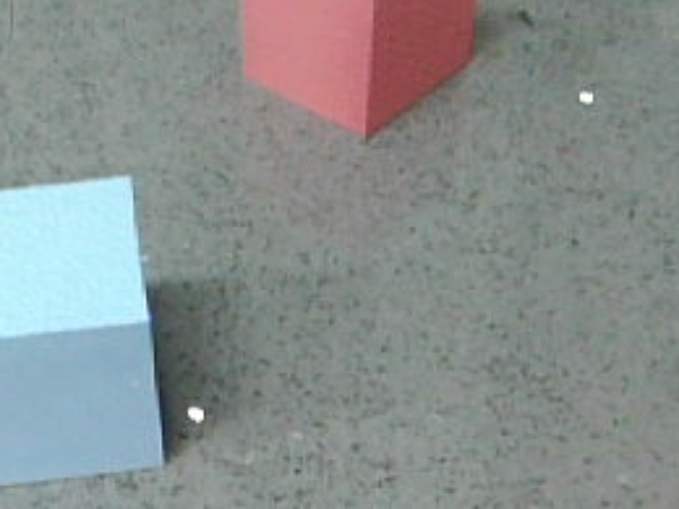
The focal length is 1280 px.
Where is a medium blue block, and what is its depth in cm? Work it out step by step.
Pixel: (37, 314)
Edge pixels: (22, 190), (54, 478)
Span in pixels = √((54 - 22)² + (478 - 190)²) = 290 px
Physical span ≈ 8.4 cm
Depth = focal length × physical span / span in pixels = 1280 × 8.4 / 290 = 37.1 cm
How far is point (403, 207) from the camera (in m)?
0.445
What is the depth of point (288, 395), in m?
0.395
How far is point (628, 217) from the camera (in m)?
0.433
